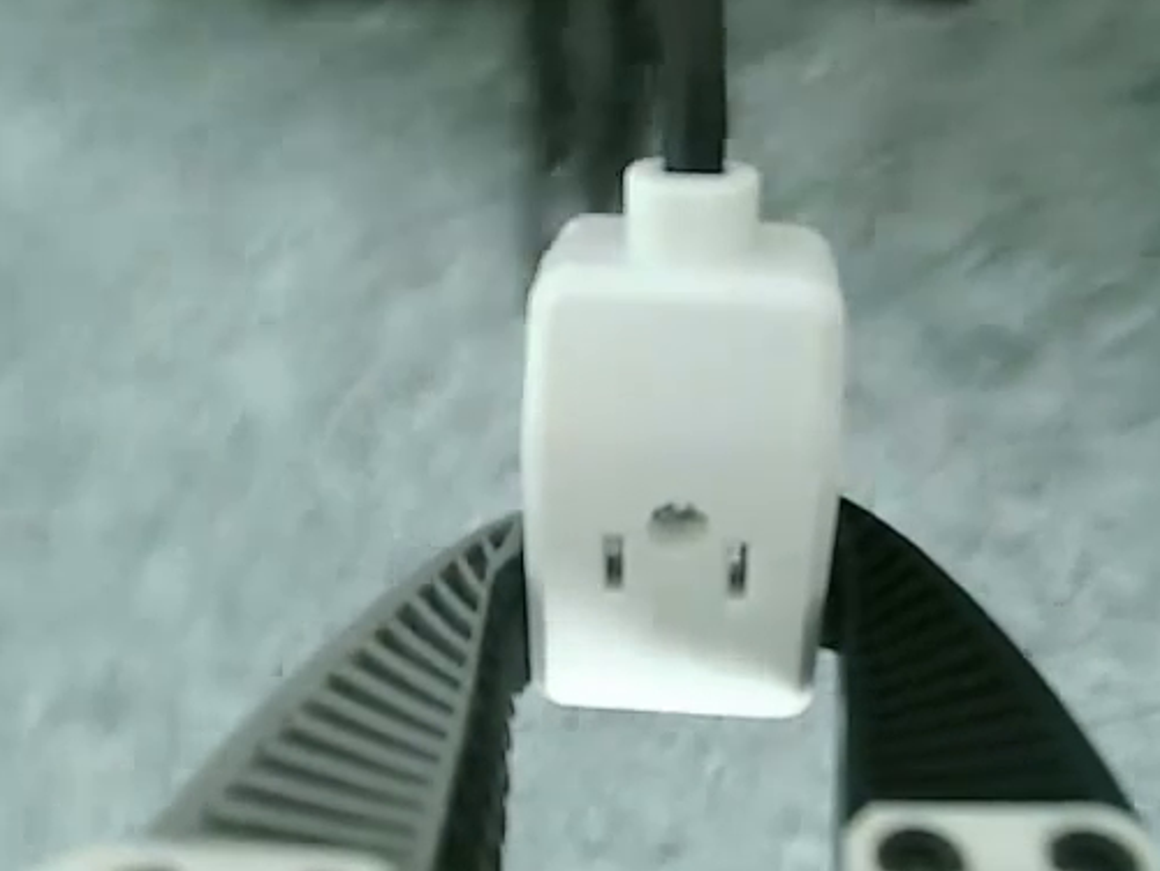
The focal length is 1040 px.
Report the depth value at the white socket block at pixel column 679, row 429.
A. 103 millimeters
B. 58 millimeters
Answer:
A
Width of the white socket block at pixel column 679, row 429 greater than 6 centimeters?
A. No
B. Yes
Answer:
A
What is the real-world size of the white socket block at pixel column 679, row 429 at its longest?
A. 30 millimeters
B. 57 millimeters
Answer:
B
